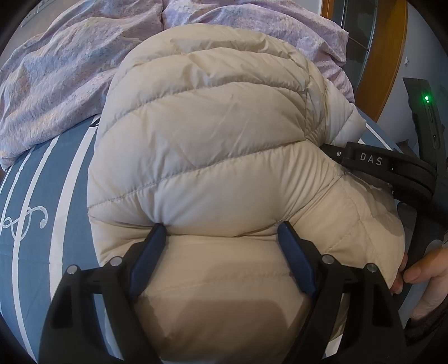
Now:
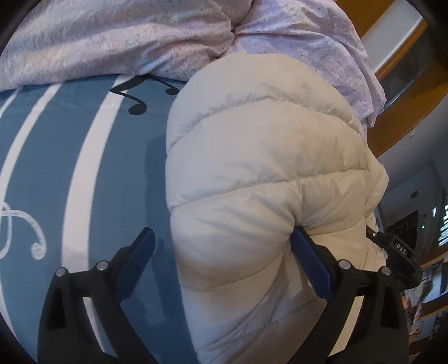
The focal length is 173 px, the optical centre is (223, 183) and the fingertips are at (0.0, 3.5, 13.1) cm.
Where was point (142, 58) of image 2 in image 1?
[103, 97]
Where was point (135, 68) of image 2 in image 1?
[102, 106]
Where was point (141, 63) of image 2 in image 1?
[104, 101]
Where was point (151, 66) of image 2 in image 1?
[107, 100]
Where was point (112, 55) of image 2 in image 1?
[83, 104]
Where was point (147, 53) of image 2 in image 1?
[103, 93]
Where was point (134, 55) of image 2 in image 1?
[98, 98]
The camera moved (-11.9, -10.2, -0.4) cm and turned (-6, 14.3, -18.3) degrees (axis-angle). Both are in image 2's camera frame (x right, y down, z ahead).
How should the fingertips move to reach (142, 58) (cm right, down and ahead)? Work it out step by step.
In image 1: (103, 97)
Lens distortion: too large to triangulate
Depth ≈ 18.6 cm
Right of the camera ≈ -12.0 cm
Down from the camera ≈ -18.6 cm
From the fingertips = (right, down, depth) - fingertips = (-12.0, -18.6, 18.6) - (0.0, 3.5, 13.1) = (-12.0, -22.1, 5.5) cm
Between the fingers? no
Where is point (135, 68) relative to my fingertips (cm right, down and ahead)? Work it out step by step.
In image 1: (102, 106)
Lens distortion: too large to triangulate
Depth ≈ 20.1 cm
Right of the camera ≈ -13.8 cm
Down from the camera ≈ -18.1 cm
From the fingertips = (right, down, depth) - fingertips = (-13.8, -18.1, 20.1) - (0.0, 3.5, 13.1) = (-13.8, -21.6, 7.0) cm
Between the fingers? no
